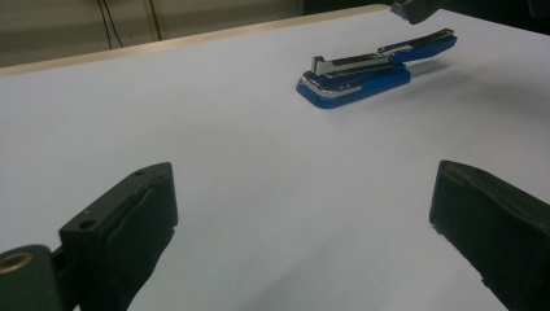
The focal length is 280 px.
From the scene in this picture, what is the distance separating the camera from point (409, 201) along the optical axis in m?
0.197

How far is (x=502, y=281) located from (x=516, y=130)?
0.266 meters

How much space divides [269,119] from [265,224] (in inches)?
4.60

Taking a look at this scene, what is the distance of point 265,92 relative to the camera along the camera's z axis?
306 millimetres

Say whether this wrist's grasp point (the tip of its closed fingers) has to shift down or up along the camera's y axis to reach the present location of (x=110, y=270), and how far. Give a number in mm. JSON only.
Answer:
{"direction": "down", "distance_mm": 17}

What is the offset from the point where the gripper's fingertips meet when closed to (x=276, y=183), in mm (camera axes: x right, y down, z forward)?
(-8, 13, 94)

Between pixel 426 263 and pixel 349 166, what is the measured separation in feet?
0.282

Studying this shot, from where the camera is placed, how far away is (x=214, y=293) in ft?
0.488

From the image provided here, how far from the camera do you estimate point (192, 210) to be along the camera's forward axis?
18.8 centimetres

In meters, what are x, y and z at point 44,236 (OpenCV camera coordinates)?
(-0.141, 0.050, 0.171)

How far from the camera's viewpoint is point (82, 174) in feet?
0.691

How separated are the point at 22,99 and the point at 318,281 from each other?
1.101ft

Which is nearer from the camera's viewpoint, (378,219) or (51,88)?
(378,219)

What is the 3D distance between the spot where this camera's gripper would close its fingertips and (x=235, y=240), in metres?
0.081

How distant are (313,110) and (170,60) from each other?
0.679ft

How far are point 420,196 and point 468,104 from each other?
0.533 ft

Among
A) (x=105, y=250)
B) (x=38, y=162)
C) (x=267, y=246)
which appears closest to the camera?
(x=105, y=250)

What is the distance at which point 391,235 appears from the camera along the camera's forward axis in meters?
0.177

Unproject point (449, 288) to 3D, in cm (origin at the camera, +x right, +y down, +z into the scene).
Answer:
(9.5, 7.3, 15.3)

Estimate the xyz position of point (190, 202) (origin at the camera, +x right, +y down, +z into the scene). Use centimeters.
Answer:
(-5.8, 3.2, 19.3)

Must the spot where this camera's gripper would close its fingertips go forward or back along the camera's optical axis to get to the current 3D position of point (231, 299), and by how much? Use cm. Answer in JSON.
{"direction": "forward", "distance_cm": 3.3}

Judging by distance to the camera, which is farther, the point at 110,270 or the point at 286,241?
the point at 286,241

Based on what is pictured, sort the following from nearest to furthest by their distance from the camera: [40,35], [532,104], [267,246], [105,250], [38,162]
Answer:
[105,250] → [267,246] → [38,162] → [532,104] → [40,35]

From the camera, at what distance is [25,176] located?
0.680 feet

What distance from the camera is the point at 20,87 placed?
11.89 inches

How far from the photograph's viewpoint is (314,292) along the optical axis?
0.493 ft

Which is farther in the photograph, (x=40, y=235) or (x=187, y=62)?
(x=187, y=62)
